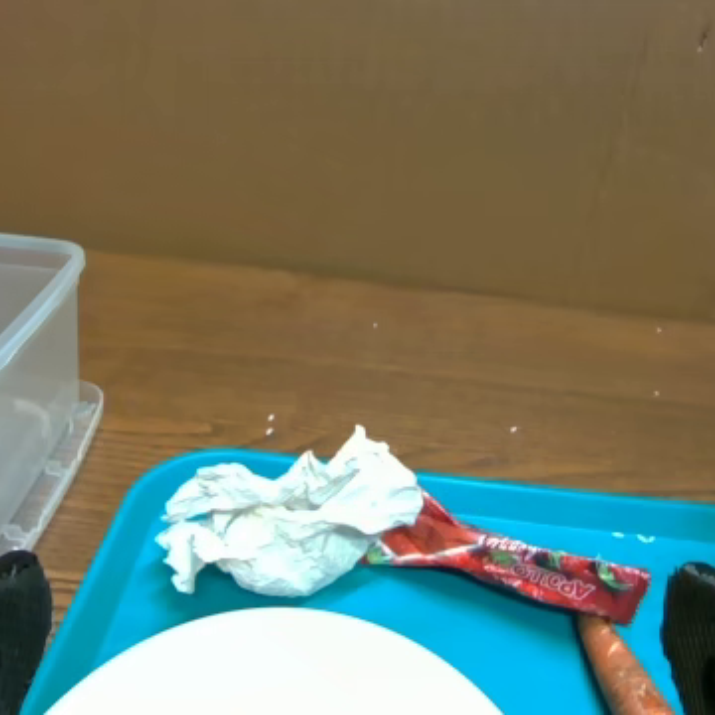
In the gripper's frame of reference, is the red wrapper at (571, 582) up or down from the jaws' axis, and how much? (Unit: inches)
Go 5.6 in down.
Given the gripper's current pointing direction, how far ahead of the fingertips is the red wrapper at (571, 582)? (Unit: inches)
5.6 in ahead.
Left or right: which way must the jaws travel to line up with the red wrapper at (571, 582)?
For the red wrapper at (571, 582), it's right.
